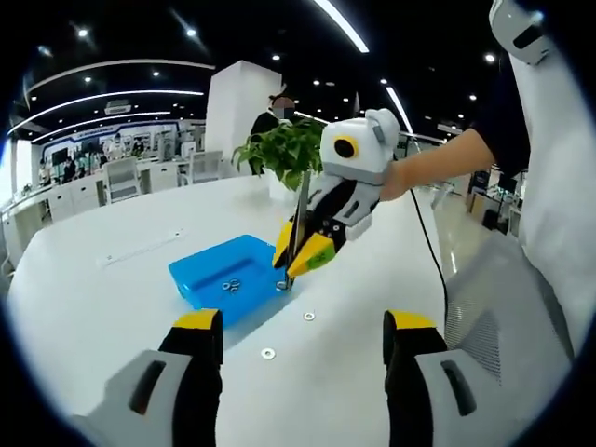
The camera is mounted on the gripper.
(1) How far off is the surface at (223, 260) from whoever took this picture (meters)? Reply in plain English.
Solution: The camera is separated from the surface at (223, 260) by 0.325 m.
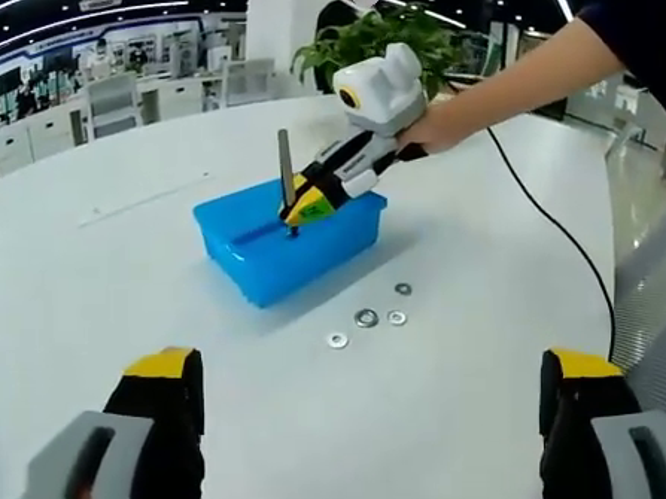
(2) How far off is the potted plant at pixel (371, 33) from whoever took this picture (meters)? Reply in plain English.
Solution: The camera is separated from the potted plant at pixel (371, 33) by 0.598 m.
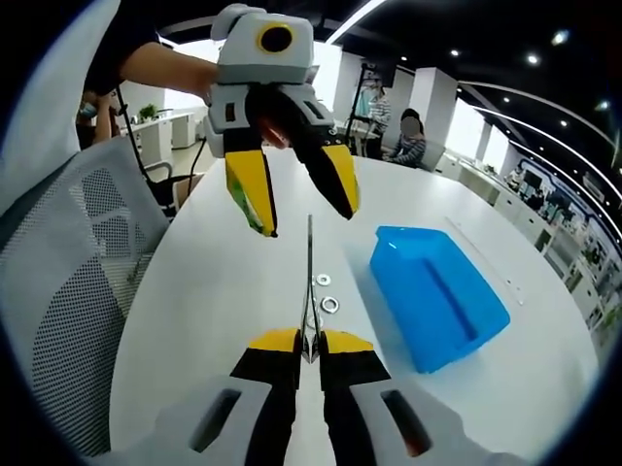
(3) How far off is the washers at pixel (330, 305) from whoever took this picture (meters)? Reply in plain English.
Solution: The camera is separated from the washers at pixel (330, 305) by 0.196 m.
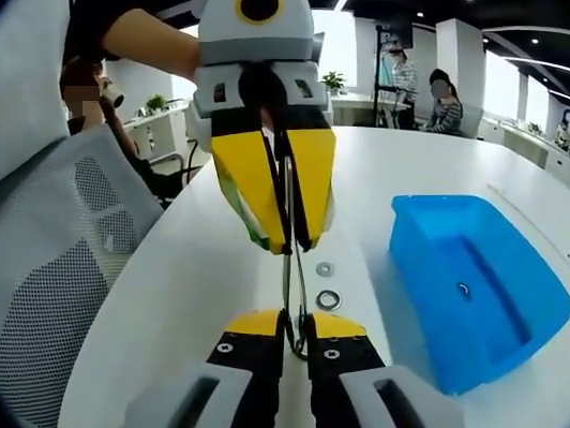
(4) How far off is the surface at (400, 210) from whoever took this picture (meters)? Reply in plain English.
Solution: The camera is separated from the surface at (400, 210) by 0.168 m.
